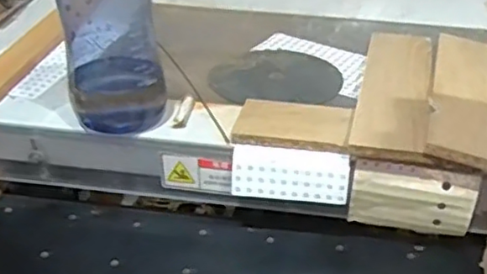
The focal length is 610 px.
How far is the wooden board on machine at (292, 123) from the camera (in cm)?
71.7
